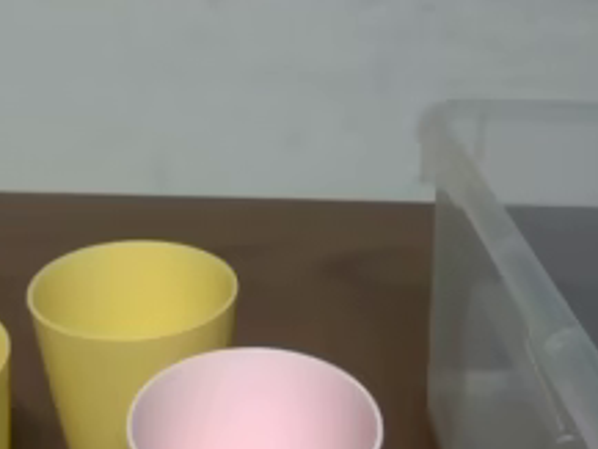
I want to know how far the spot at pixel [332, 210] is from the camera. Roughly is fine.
~24 in
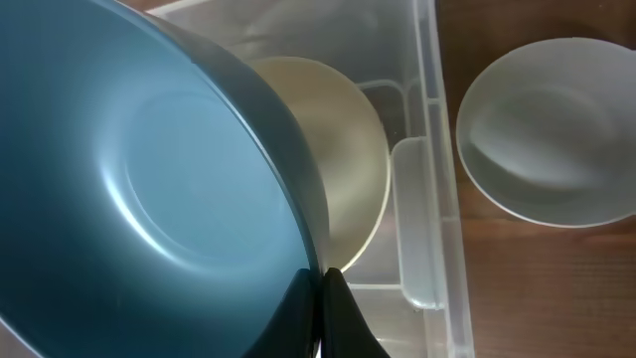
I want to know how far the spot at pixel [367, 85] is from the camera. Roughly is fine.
~11 in
